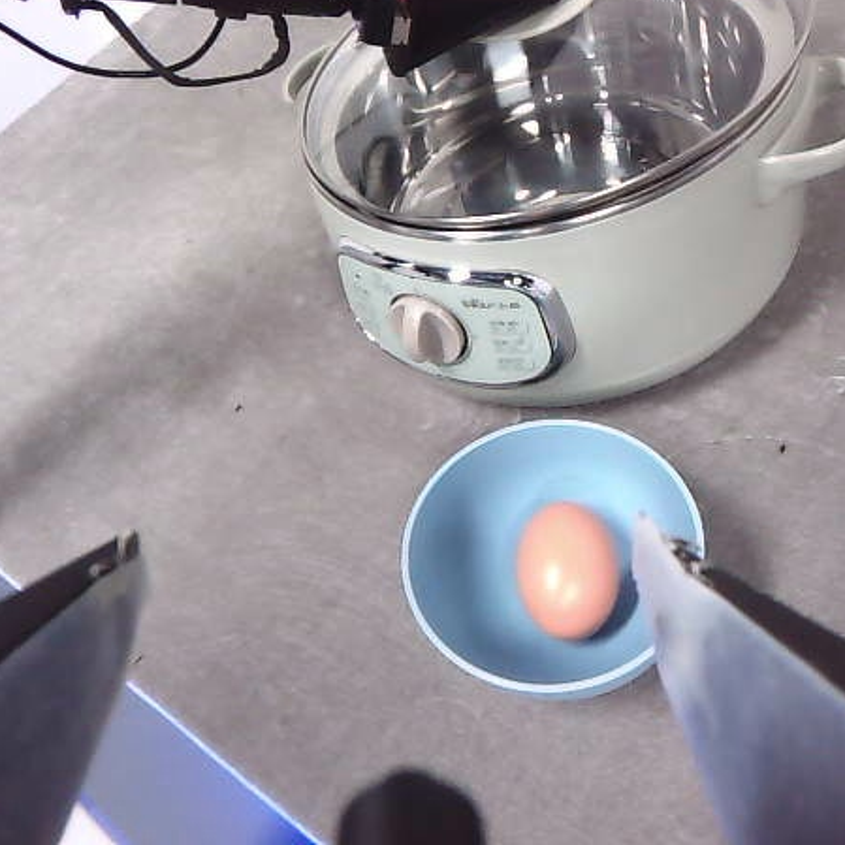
Relative position in the image: is the blue plate seen at (441,563) right or left of the egg?
left

Is the egg wider than 30 millimeters in width?
Yes

